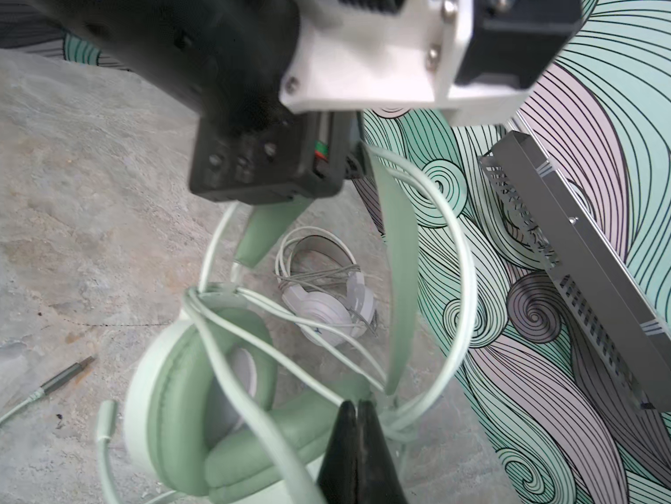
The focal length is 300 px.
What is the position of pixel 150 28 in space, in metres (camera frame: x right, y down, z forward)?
(-0.050, -0.057, 0.084)

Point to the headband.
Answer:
(398, 269)

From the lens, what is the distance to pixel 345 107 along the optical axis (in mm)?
109

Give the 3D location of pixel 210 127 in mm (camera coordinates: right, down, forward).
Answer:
(-56, -53, 138)

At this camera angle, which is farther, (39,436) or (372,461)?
(39,436)

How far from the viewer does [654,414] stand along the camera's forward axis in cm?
46.9

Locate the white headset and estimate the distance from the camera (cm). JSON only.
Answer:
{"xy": [322, 306], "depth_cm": 47.8}

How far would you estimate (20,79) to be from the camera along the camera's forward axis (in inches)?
18.49

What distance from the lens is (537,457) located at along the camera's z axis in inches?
24.52

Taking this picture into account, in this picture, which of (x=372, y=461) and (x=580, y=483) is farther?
(x=580, y=483)

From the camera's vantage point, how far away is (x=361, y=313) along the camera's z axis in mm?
509

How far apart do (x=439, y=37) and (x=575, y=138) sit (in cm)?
54.9

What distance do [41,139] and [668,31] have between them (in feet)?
2.952

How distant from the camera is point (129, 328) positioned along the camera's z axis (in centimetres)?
40.6

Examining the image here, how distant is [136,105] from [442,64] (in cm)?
63.5

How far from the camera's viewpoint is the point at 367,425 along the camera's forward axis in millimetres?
80

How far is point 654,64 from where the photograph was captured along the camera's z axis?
39.8 cm

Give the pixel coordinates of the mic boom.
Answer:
(106, 418)

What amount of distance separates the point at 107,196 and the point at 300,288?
1.027 ft

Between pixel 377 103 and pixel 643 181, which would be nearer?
pixel 377 103

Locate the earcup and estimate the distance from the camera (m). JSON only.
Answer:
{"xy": [194, 398], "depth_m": 0.175}
